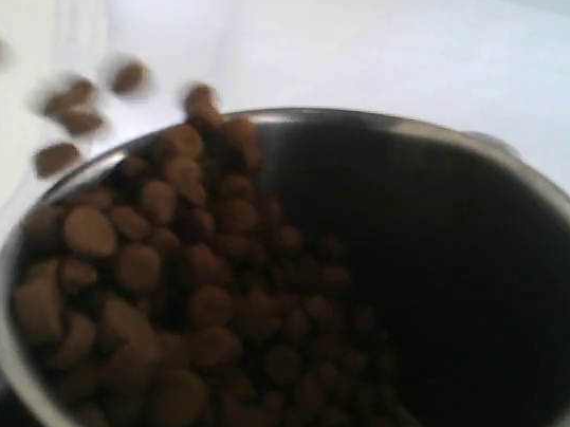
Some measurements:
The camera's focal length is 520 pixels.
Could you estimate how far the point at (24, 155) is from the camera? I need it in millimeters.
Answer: 373 millimeters
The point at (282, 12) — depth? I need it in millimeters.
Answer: 373 millimeters
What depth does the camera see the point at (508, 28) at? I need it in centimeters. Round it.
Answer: 34 centimeters
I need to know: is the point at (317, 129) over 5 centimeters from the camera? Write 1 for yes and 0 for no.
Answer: 1
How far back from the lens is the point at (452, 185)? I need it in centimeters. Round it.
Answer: 11 centimeters
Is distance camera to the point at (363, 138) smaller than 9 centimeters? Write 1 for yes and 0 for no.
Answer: 0
